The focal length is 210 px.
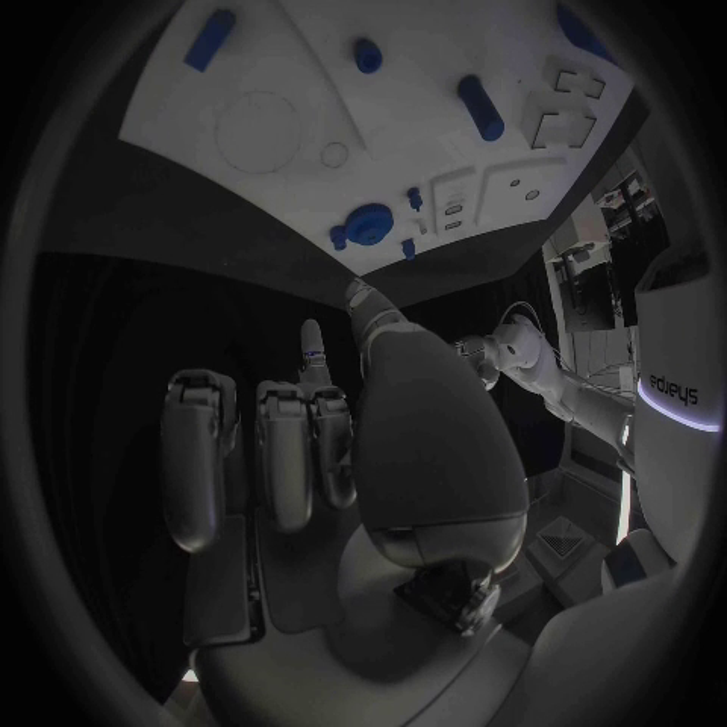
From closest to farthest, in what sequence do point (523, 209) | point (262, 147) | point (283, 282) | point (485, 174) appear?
point (262, 147) → point (485, 174) → point (523, 209) → point (283, 282)

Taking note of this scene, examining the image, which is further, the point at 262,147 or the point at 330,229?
the point at 330,229

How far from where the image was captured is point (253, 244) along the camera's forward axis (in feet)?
0.715

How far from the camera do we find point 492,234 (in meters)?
0.302

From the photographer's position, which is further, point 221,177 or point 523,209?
point 523,209

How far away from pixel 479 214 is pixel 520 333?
206mm

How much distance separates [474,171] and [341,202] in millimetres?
148

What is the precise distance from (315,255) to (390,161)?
166 millimetres

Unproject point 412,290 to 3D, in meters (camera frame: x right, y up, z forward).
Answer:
(0.158, 0.172, 0.571)

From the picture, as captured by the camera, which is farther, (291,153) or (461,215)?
(461,215)

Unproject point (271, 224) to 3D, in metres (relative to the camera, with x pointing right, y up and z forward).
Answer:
(-0.099, 0.125, 0.197)

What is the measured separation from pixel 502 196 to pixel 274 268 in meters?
0.337

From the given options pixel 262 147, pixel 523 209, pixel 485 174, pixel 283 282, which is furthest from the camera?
pixel 283 282

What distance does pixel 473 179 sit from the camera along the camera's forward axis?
0.550ft

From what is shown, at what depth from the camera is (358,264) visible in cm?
34.5

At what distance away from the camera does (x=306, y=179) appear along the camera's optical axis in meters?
0.152

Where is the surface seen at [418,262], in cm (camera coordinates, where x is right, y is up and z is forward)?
(12.5, 16.8, 39.6)

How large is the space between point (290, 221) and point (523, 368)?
1.570 ft

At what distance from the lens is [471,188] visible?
18.1cm

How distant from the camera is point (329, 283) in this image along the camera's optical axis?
40.2cm

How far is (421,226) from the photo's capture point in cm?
24.5

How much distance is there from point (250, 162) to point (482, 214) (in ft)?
0.951

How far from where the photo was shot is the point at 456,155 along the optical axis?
0.473ft
